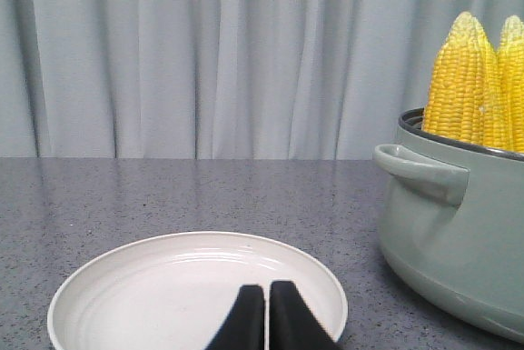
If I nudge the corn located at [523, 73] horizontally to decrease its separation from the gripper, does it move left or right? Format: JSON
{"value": "left"}
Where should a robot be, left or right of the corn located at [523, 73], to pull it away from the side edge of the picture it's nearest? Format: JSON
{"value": "left"}
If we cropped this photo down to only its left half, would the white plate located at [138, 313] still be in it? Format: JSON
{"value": "yes"}
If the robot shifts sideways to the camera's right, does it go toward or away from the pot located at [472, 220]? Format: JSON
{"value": "toward"}
